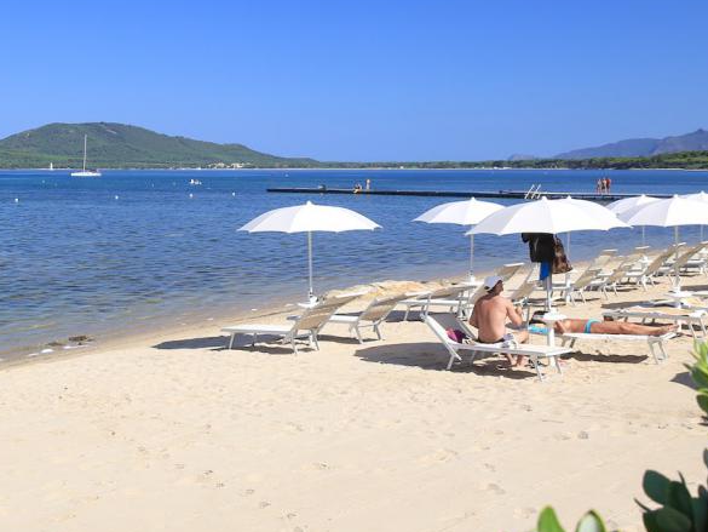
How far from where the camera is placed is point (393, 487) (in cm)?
634

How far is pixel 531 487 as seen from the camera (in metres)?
6.30

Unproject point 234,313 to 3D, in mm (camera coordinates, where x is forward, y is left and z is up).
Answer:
(16903, 2235, -866)

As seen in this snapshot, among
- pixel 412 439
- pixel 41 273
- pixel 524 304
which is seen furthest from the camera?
pixel 41 273

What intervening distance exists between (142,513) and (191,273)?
17639 mm

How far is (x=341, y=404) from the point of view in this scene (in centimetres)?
892

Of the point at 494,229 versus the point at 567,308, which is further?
the point at 567,308

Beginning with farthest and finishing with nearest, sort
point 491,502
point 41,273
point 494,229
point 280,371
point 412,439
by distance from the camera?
point 41,273, point 494,229, point 280,371, point 412,439, point 491,502

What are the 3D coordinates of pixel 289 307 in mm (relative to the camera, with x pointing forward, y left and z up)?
(17321, 1237, -765)

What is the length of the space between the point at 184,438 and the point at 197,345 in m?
5.17

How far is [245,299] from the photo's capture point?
733 inches

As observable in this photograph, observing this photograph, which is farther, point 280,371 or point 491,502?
point 280,371

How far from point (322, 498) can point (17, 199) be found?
70.6m

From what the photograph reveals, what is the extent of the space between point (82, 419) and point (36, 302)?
10317 mm

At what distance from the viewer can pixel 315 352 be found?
1177 cm

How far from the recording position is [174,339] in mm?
13553

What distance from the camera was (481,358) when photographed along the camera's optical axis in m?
11.2

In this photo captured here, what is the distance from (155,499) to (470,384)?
4526 millimetres

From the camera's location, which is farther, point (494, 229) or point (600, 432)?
point (494, 229)

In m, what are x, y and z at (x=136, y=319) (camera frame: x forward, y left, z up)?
(16.17, 3.90, -0.95)

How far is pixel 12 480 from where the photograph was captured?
21.3 ft

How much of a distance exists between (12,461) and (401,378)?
4.46m

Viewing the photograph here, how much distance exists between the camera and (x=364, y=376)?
33.9ft
